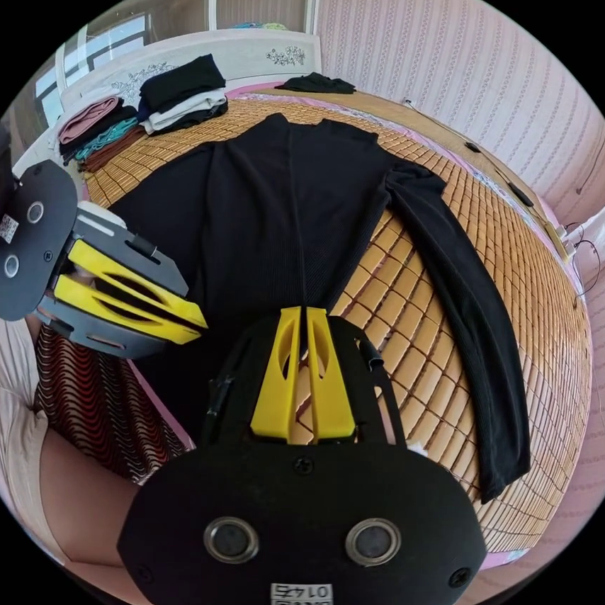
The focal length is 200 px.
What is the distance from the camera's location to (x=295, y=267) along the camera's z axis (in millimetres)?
273

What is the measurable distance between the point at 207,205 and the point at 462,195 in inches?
28.31

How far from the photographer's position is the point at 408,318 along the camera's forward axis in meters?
0.261

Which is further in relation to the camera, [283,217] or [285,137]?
[285,137]

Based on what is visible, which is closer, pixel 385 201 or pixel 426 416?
pixel 426 416

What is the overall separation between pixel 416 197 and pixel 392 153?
31.3cm

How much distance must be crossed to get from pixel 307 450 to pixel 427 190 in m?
0.573

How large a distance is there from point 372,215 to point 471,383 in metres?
0.310

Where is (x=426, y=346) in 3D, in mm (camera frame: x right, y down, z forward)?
(175, 60, 243)

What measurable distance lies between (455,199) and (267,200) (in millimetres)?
538

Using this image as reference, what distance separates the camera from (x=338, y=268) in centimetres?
27.3

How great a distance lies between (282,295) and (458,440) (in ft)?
1.061

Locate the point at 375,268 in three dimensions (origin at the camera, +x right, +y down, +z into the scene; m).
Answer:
(0.114, -0.053, 0.295)

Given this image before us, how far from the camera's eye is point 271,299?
25.3cm

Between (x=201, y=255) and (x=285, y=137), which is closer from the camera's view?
(x=201, y=255)

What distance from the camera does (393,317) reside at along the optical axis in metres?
0.261

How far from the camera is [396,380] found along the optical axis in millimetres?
218

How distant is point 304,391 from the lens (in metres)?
0.205

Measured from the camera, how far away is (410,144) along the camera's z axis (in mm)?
609

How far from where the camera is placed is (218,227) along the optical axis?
1.009 ft

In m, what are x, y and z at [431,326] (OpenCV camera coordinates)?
(0.191, 0.035, 0.256)

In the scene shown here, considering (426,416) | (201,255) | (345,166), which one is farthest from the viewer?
(345,166)

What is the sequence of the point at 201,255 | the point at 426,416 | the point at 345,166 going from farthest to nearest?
the point at 345,166 → the point at 201,255 → the point at 426,416
